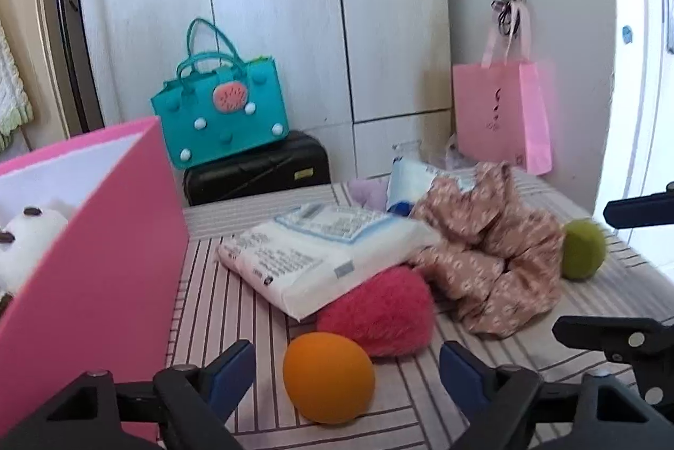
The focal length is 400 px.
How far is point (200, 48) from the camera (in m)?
0.896
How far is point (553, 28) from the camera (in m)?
0.679
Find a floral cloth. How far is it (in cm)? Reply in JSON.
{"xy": [497, 267], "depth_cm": 21.3}
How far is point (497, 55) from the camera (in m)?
0.859
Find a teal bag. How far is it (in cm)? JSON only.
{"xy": [222, 96], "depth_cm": 80.7}
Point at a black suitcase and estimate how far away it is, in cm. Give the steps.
Location: (256, 168)
Endpoints: (183, 178), (327, 154)
Size in pixels = √((327 − 183)² + (178 − 154)²) = 146 px
True size ≈ 34.8 cm
Distance = focal length × true size ÷ size in pixels = 400 × 34.8 ÷ 146 = 95.3 cm
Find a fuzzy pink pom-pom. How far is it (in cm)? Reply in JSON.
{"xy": [377, 310], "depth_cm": 19.2}
